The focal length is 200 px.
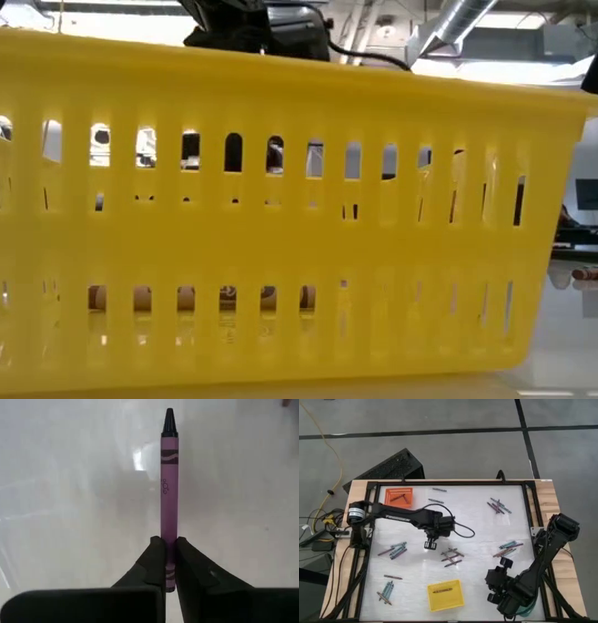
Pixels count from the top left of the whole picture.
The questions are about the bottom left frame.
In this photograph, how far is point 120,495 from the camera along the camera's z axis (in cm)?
14.6

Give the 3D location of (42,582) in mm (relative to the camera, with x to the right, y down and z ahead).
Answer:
(-96, 65, 180)

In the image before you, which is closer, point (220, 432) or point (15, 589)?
point (220, 432)

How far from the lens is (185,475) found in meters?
0.135

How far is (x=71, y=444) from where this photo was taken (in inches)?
5.57

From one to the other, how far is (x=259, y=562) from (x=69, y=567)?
0.491ft

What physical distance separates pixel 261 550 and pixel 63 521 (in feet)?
0.488

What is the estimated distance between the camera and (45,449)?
145 mm

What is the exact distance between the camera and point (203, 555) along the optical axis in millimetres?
83

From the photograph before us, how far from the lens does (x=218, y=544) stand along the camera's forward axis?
0.472 ft

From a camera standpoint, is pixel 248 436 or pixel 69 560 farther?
pixel 69 560

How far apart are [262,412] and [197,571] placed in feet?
0.344

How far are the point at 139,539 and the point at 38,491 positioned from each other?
87 millimetres

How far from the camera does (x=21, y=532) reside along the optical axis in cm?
16.9

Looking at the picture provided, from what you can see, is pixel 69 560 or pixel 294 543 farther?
pixel 69 560

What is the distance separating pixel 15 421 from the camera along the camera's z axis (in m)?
0.143

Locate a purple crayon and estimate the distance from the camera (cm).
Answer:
(169,492), 9.4 cm

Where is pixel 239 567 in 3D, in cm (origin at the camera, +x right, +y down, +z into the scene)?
(6.6, 4.2, 14.6)
